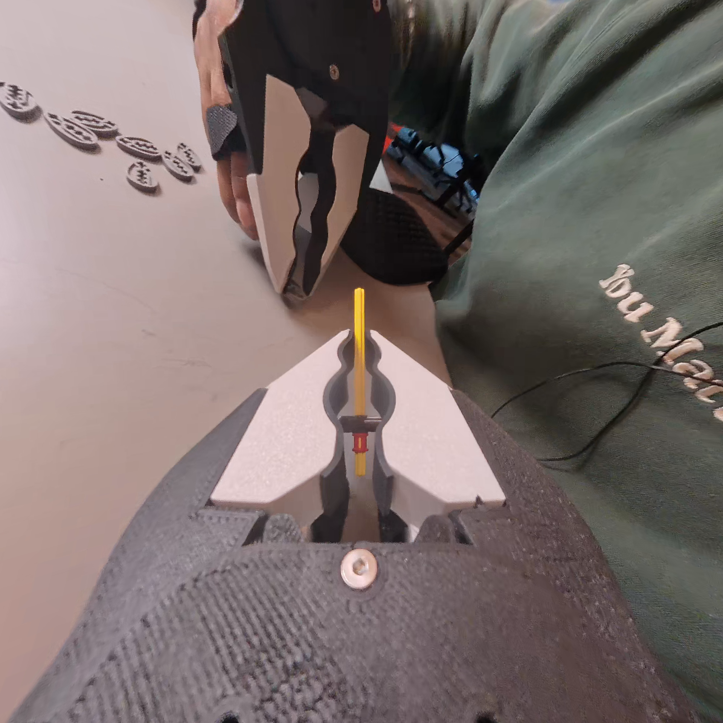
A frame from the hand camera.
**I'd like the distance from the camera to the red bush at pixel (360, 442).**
It's 134 mm away.

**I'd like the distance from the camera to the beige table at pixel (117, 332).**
It's 134 mm away.

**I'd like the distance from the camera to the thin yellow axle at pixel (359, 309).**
It's 145 mm away.

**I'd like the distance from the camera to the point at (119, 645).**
It's 42 mm away.

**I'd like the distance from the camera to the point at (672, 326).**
It's 170 mm away.

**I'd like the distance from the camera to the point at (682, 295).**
It's 171 mm away.

